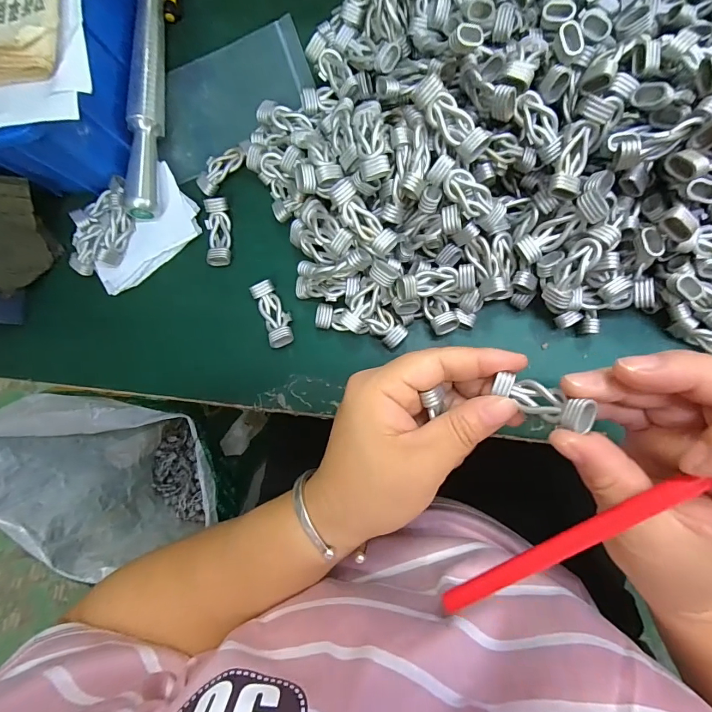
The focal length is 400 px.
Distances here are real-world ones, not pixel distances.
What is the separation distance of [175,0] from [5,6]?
12.7 cm

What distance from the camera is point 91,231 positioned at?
0.864 ft

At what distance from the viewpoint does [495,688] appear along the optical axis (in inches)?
7.50

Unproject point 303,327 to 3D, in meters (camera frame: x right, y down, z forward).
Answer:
(-0.035, -0.019, 0.262)

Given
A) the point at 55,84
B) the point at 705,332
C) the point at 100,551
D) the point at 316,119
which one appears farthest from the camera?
the point at 100,551

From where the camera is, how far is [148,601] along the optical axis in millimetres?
227

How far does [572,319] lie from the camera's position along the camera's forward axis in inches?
9.05

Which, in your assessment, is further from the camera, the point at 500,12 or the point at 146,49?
the point at 146,49

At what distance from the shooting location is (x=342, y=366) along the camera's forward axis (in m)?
0.262

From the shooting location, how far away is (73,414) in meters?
0.456

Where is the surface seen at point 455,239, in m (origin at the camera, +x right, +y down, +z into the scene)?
(0.057, -0.066, 0.226)

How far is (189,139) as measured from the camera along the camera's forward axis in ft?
0.935

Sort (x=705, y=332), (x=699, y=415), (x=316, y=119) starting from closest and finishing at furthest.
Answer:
(x=699, y=415) < (x=705, y=332) < (x=316, y=119)

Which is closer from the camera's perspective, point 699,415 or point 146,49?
point 699,415

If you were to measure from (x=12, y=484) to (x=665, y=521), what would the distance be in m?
0.635

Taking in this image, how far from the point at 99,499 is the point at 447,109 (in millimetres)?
623

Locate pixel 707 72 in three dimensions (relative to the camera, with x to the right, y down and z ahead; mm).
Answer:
(158, -127, 178)

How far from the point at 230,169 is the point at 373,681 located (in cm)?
29.3

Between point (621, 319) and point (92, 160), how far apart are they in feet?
1.128

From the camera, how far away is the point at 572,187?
198 mm

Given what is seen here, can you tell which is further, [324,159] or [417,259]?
[417,259]

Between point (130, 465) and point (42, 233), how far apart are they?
456 mm

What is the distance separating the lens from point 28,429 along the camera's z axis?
44.9 centimetres
